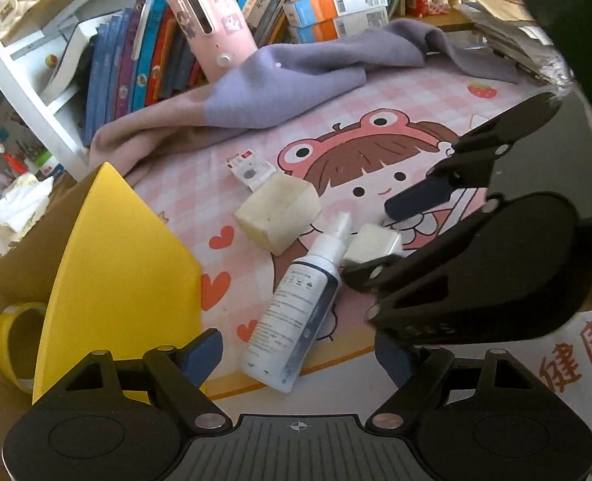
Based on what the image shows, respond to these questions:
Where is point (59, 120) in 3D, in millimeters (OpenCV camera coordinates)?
(-390, -207, 358)

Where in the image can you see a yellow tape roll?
[18, 339]

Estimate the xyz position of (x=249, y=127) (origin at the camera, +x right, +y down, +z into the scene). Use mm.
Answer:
(-51, -126, 319)

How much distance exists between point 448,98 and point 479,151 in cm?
19.9

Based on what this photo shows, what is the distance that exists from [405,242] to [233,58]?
32.5 centimetres

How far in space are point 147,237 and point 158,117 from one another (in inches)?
8.47

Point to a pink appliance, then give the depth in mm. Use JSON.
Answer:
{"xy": [214, 27], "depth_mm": 302}

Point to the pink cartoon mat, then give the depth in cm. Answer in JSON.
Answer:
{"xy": [380, 100], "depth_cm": 30.5}

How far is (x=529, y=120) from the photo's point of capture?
10.8 centimetres

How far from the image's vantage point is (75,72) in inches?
12.66

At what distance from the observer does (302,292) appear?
159mm

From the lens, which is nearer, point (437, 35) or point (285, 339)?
point (285, 339)

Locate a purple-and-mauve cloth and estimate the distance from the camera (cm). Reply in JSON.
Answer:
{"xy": [291, 85], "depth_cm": 30.3}

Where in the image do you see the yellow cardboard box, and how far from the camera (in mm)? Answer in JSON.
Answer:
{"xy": [116, 263], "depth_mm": 137}

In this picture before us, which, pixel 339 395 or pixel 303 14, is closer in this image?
pixel 339 395

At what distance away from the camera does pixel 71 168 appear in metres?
0.391

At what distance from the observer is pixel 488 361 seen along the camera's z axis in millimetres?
74

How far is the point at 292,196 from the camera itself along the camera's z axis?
21.0 cm

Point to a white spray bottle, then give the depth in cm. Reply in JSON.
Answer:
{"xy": [294, 303], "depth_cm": 15.6}

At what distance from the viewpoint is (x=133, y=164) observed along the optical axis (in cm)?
33.9

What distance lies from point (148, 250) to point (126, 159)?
0.225m

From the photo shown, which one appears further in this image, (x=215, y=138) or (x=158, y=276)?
(x=215, y=138)

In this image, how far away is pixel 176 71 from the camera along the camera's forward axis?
0.401 meters
